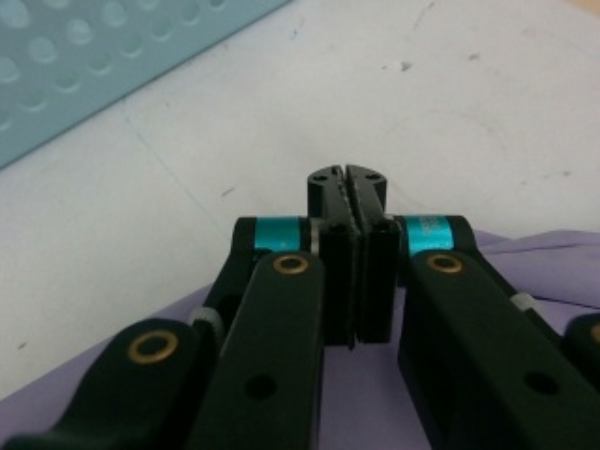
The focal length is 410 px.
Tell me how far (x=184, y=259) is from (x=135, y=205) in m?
0.034

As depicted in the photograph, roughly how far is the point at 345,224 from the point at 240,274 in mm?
26

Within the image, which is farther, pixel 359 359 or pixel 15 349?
pixel 15 349

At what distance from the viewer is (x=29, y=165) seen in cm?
18.0

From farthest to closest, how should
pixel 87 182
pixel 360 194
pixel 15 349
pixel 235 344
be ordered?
pixel 87 182, pixel 15 349, pixel 360 194, pixel 235 344

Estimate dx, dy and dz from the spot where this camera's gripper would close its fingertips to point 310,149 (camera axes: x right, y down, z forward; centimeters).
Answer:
(-0.7, -3.8, 5.9)

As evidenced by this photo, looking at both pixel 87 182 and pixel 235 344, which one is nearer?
pixel 235 344

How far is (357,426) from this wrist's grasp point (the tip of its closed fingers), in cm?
5.5

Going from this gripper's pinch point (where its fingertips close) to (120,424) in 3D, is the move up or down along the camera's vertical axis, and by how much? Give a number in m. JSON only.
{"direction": "down", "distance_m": 0.018}

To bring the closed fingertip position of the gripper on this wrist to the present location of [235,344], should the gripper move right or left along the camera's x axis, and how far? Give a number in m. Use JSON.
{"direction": "left", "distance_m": 0.021}

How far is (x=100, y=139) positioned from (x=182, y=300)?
0.296ft

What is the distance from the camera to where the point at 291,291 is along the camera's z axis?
0.069 metres

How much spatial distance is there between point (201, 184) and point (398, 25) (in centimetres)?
12.9

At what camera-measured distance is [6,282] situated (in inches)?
6.07

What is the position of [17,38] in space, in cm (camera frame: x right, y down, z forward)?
(-10.1, -6.7, 14.8)

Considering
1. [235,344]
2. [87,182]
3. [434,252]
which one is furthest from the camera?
[87,182]

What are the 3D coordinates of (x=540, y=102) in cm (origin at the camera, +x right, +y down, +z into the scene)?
(10.5, -5.3, 17.3)

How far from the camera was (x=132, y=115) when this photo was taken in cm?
18.9

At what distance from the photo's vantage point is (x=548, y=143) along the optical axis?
0.163 m

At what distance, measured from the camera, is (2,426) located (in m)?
0.129

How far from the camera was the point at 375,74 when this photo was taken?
0.189 meters

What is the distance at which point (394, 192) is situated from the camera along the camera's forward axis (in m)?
0.158

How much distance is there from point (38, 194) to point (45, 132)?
1.11 inches

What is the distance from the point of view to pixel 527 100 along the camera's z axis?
0.174 m

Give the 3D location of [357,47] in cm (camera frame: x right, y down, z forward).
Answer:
(2.8, -8.7, 19.9)

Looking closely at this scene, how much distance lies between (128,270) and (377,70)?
5.50 inches

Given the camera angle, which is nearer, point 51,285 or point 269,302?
point 269,302
